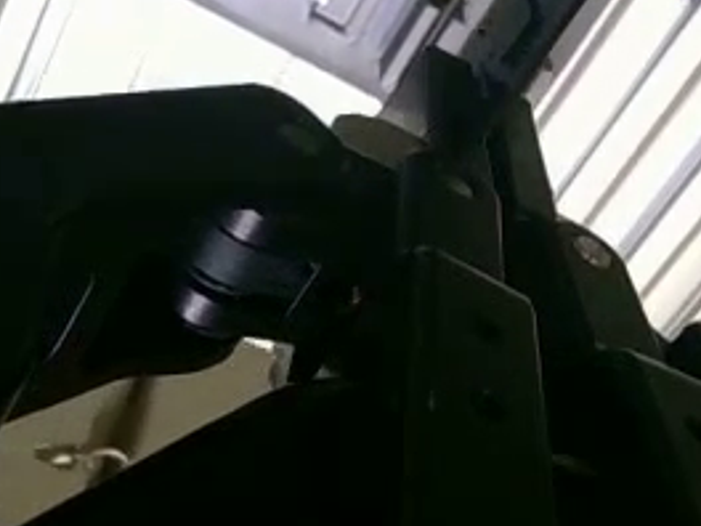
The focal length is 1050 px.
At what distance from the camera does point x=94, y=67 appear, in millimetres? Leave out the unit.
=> 391
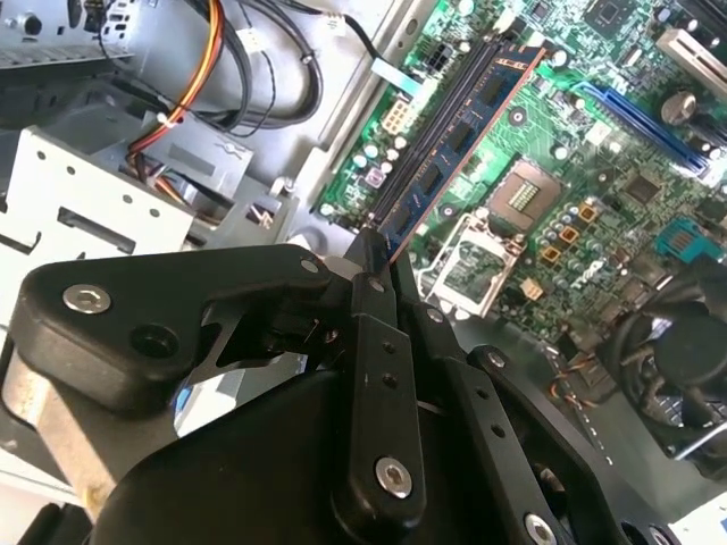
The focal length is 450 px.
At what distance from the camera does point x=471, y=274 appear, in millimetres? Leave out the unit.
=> 342
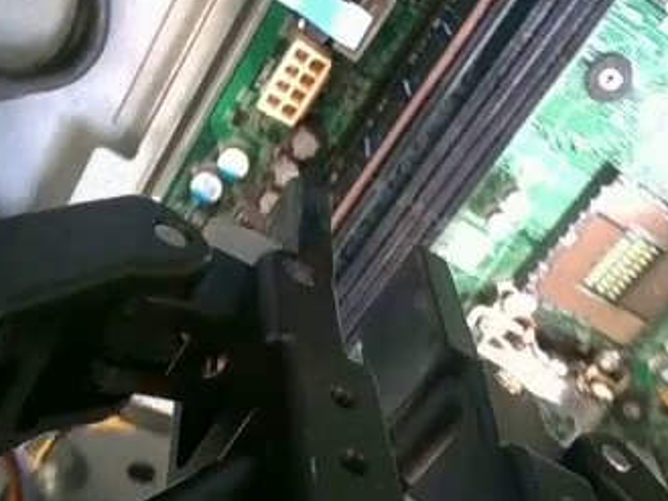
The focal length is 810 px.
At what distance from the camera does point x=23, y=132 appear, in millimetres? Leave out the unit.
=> 223
